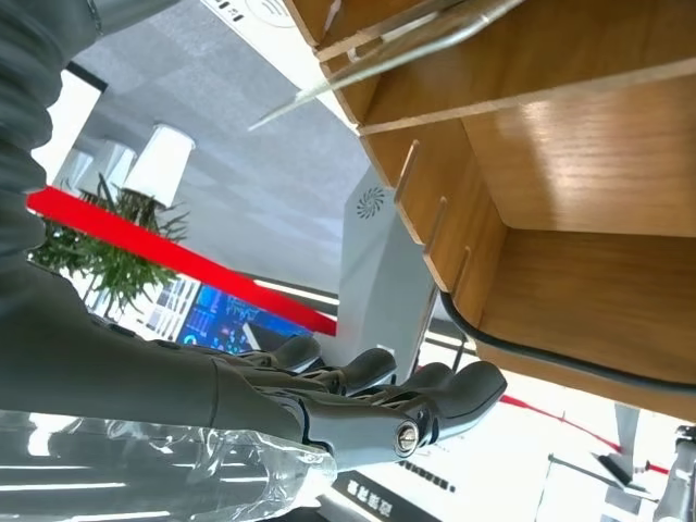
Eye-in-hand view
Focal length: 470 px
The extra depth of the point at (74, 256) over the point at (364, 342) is 65 in.
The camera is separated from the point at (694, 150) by 5 in.
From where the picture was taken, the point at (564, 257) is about 7 in away.
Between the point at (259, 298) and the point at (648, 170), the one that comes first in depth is the point at (648, 170).
